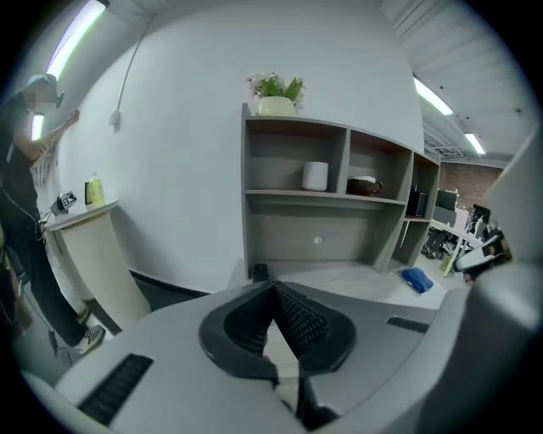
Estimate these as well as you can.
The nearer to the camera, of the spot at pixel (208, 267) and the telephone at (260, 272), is the telephone at (260, 272).
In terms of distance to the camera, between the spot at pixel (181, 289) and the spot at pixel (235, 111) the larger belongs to the spot at pixel (181, 289).
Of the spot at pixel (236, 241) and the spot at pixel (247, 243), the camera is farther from the spot at pixel (236, 241).
